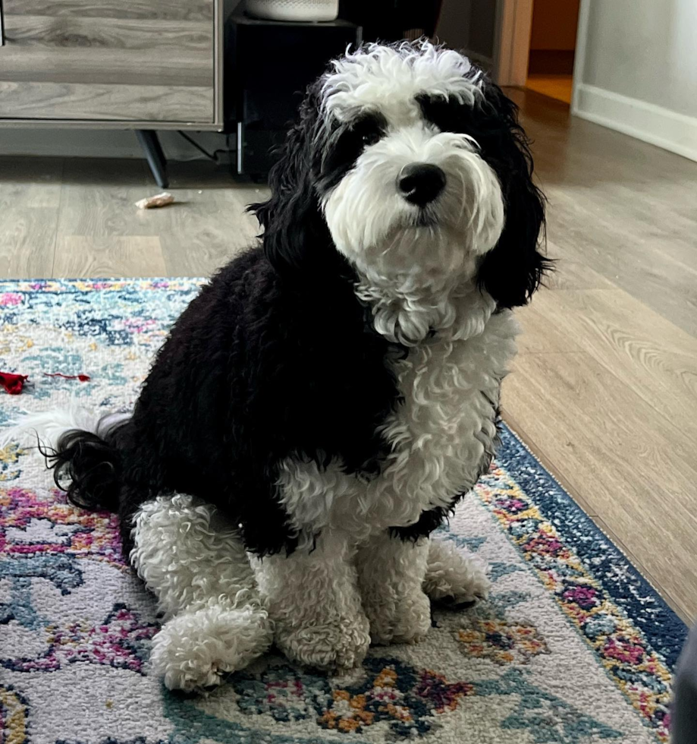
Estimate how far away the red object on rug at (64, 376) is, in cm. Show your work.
Endpoints: (44, 372), (90, 380)
True span ≈ 8.6 cm
Apparent span = sqrt((90 - 44)^2 + (380 - 372)^2) = 47 px
Focal length ≈ 1000 px
Distance from the camera = focal length * true span / apparent span = 1000 * 8.6 / 47 = 183.0 cm
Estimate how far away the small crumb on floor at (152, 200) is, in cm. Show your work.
Endpoints: (137, 207), (173, 196)
True span ≈ 11.7 cm
Apparent span = sqrt((173 - 137)^2 + (207 - 196)^2) = 38 px
Distance from the camera = focal length * true span / apparent span = 1000 * 11.7 / 38 = 307.9 cm
